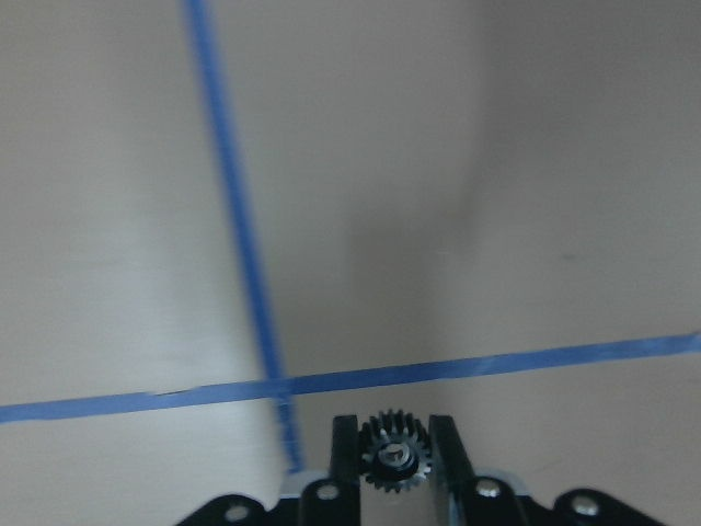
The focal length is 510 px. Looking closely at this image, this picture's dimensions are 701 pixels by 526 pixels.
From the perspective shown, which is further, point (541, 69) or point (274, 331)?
point (274, 331)

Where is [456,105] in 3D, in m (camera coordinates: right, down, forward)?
(0.046, -0.071, 0.228)

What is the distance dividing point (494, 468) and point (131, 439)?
191 mm

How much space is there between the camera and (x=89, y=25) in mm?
218

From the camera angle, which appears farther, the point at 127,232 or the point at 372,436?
the point at 127,232

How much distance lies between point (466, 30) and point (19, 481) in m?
0.32

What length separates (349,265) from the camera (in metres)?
0.24

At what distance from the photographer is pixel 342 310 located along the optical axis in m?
0.25

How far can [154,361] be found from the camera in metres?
0.25

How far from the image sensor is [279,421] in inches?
10.34

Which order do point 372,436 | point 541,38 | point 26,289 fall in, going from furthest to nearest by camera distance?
point 26,289 > point 541,38 > point 372,436

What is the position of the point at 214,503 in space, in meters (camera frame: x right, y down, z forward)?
(-0.029, 0.050, 0.107)

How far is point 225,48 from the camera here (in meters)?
0.22

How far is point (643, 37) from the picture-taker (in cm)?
22.2

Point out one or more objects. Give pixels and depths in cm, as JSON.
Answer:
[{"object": "small dark bearing gear", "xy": [395, 460], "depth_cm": 13.3}]

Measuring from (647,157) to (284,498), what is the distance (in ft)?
0.72

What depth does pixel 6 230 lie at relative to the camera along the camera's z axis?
0.24 meters

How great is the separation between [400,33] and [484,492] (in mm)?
186
